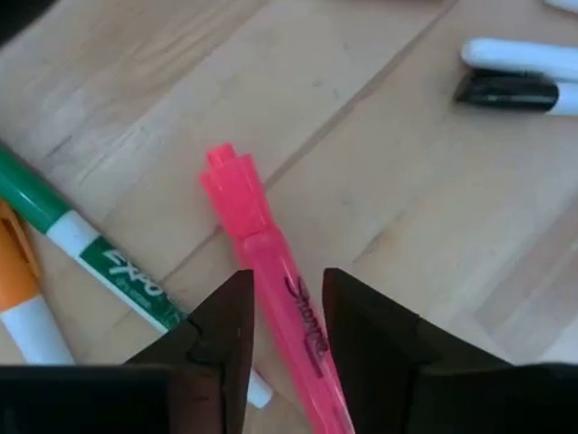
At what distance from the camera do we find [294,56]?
0.450 ft

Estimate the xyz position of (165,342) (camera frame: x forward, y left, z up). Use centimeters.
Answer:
(6.3, 2.1, -2.1)

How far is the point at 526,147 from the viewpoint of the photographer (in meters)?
0.164

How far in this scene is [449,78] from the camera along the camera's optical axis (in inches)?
6.04

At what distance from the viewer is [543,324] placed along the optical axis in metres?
0.170

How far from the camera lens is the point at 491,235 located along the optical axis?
0.162m

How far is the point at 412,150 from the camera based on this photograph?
0.494 ft

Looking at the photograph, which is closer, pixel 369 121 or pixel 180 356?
pixel 180 356

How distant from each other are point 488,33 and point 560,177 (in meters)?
0.066

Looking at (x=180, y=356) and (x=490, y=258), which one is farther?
(x=490, y=258)

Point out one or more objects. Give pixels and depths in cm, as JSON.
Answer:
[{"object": "green marker", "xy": [51, 199], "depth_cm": 11.1}, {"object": "pink highlighter", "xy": [260, 235], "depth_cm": 12.2}]

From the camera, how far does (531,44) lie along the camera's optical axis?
0.499ft

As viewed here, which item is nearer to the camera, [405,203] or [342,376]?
[342,376]

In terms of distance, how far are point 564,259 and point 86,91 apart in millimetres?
196

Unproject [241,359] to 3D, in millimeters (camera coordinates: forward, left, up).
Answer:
(77, 10, -28)

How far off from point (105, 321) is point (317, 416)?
0.077 meters

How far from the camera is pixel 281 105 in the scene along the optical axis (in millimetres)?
137

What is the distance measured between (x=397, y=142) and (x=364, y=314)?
89 millimetres
